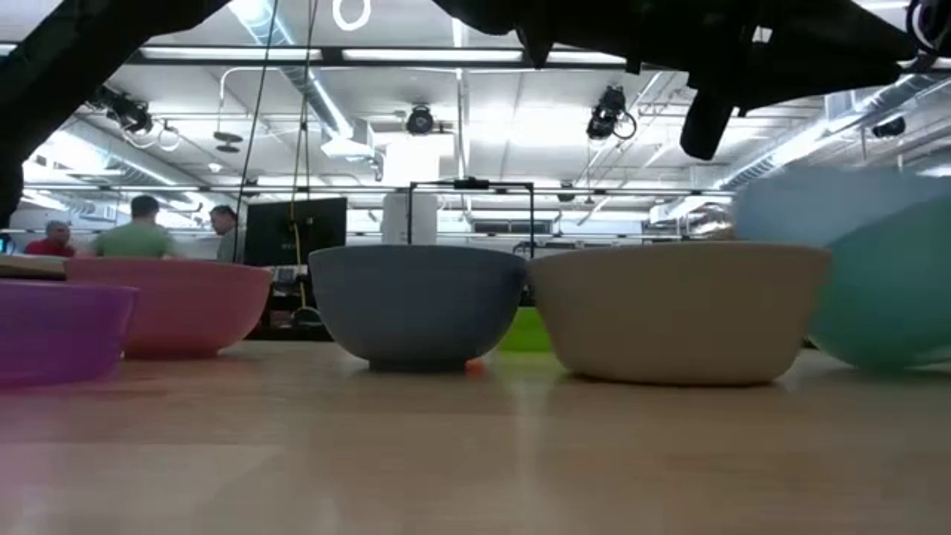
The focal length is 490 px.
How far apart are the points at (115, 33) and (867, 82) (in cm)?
50.9
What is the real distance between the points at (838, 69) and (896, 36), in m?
0.03
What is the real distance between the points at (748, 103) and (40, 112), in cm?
50.8
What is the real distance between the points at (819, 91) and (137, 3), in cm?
46.8
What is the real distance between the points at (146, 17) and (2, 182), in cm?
17.6
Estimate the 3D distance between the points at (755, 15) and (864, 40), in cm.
5.5
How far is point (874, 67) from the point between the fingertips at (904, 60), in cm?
1.3
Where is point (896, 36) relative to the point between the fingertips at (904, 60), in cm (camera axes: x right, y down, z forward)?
-1.2, -0.9, -0.9
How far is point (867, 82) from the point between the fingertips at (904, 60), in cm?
1.8
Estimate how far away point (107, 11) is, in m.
0.35
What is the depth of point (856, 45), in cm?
25.4
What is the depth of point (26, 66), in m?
0.35
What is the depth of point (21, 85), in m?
0.35
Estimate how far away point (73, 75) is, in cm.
36.8
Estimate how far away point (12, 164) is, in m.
0.38
